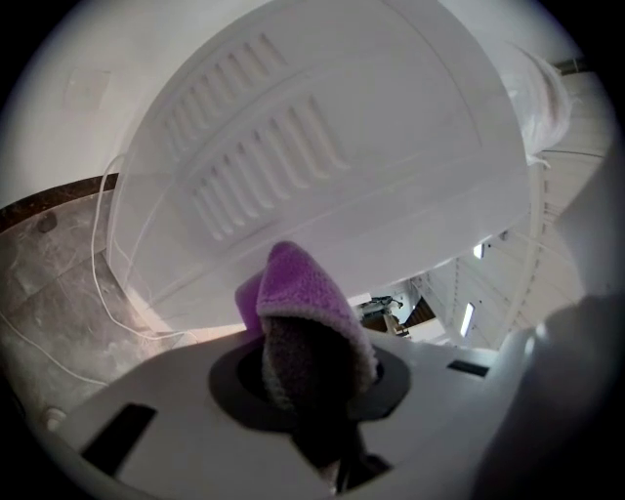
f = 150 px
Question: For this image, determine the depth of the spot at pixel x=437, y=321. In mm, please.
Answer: The depth is 3847mm.

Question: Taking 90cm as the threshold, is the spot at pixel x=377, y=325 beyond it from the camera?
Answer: Yes

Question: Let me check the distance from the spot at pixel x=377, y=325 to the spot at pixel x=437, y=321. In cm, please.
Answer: Roughly 416.4cm.

